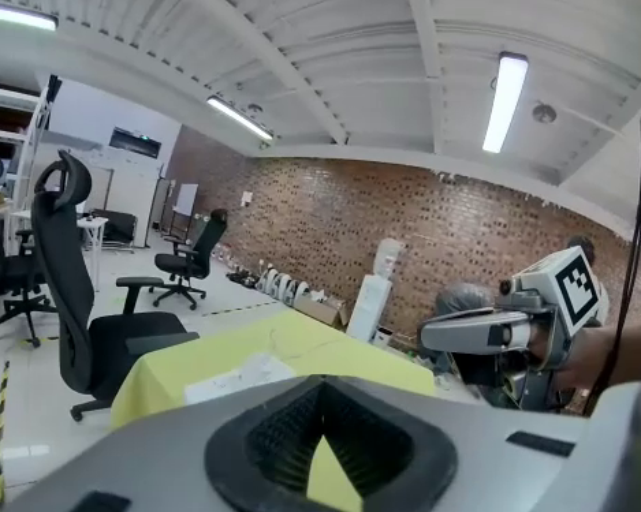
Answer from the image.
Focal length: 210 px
[request] Quick one: depth of the spot at (412, 98)? No need to be exact.
[reply] about 1.9 meters
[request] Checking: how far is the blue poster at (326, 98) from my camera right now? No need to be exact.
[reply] I can't see the blue poster here.
[request] Give the depth of the strip at (241, 374) relative to the camera. No need to be exact.
[reply] about 0.3 meters
